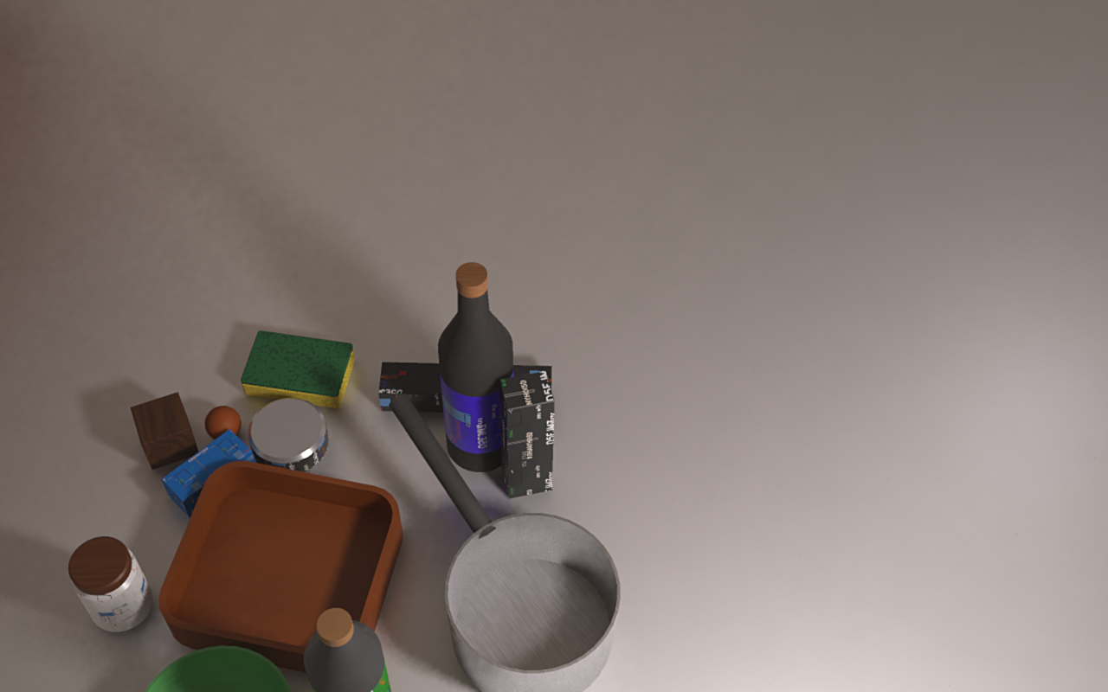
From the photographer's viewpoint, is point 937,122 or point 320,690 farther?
point 937,122

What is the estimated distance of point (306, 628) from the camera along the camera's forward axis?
1380 mm

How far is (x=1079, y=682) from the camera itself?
1.362 m

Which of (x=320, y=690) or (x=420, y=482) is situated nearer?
(x=320, y=690)

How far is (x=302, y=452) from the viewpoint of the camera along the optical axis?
4.805 feet

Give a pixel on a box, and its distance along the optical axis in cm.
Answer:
(201,468), 145.0 cm

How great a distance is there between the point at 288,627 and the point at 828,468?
1.997 feet

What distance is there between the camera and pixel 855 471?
1502 millimetres

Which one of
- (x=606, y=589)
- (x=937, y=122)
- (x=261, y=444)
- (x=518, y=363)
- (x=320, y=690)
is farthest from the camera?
(x=937, y=122)

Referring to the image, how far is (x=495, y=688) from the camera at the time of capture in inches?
51.63

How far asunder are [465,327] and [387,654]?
1.129 ft

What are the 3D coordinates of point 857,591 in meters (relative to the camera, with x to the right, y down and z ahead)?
(0.318, 0.257, 1.417)

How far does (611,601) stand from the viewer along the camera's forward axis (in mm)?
1359

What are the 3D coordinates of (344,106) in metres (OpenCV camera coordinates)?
(-0.282, -0.323, 1.825)

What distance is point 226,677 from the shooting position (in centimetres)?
133.1

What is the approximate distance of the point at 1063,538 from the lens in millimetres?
1457

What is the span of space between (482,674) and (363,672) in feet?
0.508

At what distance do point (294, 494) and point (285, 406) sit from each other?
0.101m

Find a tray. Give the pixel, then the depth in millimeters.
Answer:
[279, 560], 1424 millimeters
